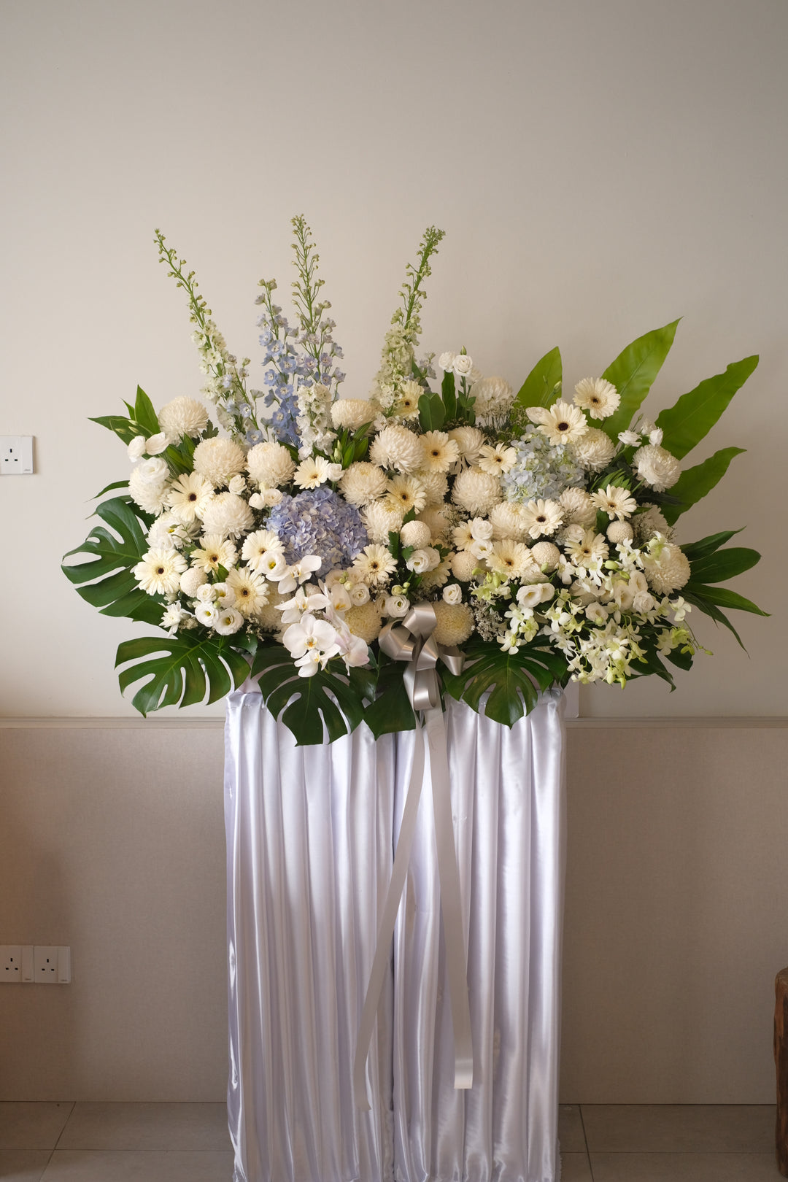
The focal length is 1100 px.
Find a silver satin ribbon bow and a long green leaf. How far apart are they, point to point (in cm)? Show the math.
Silver satin ribbon bow: at (421, 699), depth ≈ 204.6 cm
Long green leaf: at (637, 375), depth ≈ 220.9 cm
Offset in the image plane ≈ 77.3 cm
Depth offset = 220.9 − 204.6 = 16.3 cm
Straight-line distance = √(offset in the image plane² + depth offset²) = √(77.3² + 16.3²) = 79.0 cm
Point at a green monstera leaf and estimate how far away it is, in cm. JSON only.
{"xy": [114, 564], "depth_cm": 211.4}
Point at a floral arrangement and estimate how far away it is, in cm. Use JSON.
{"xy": [404, 519], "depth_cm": 198.7}
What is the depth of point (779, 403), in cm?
262.2
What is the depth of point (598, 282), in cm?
258.7
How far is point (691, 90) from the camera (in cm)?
252.6
